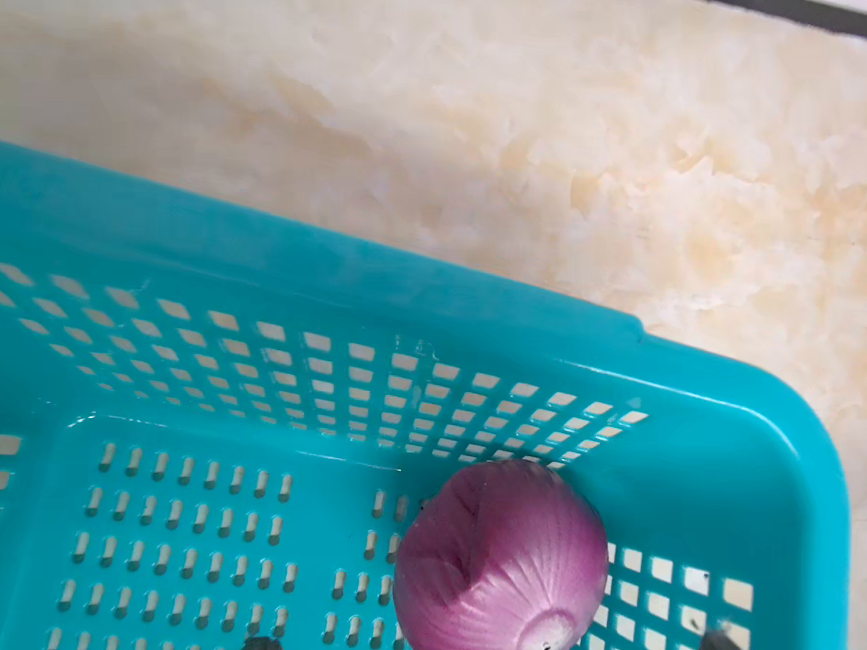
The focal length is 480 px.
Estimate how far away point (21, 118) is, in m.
0.184
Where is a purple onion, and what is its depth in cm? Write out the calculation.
Pixel: (499, 579)
Edges: (425, 505), (569, 648)
Size in pixels = √((569 − 425)² + (648 − 505)²) = 203 px
Actual size ≈ 6.0 cm
Distance from the camera = focal length × actual size / size in pixels = 480 × 6.0 / 203 = 14.2 cm
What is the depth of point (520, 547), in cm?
13.9
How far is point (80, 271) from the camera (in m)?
0.099
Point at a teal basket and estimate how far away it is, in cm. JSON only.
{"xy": [747, 430], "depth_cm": 12.2}
